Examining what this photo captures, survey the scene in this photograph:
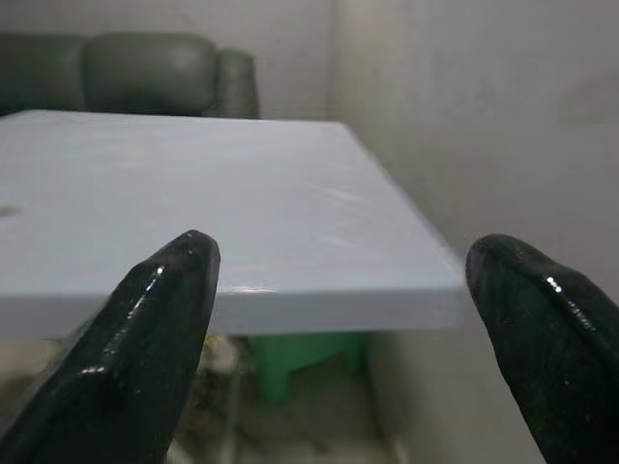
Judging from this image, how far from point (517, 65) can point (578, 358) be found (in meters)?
0.449

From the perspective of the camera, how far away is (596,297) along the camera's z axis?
67 mm

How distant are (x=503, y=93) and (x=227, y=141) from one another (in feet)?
1.758

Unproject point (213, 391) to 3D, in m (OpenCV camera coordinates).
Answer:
(-0.245, 0.431, 1.021)

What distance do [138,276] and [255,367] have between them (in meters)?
1.030

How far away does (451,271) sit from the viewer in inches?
12.67

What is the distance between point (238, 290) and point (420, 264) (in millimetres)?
152

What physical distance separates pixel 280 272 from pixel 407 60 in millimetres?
640

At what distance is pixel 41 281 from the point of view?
0.294m

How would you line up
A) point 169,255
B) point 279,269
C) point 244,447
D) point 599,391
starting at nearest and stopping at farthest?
point 599,391 < point 169,255 < point 279,269 < point 244,447

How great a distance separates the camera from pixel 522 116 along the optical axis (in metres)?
0.419

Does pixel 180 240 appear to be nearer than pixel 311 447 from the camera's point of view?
Yes

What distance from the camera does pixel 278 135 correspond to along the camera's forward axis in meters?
0.837

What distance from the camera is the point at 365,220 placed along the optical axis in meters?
0.417

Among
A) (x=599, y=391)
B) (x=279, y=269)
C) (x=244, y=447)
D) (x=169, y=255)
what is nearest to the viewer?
(x=599, y=391)

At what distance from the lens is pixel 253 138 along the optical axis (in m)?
0.832

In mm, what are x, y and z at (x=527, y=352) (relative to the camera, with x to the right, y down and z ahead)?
(42, 25, 76)

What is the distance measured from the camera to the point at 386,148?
35.56 inches

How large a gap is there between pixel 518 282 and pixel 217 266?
0.229 feet

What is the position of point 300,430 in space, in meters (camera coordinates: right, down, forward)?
(-0.018, 0.484, 0.930)

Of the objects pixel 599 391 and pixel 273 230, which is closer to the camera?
pixel 599 391

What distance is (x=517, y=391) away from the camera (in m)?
0.080

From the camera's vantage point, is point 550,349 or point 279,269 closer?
point 550,349
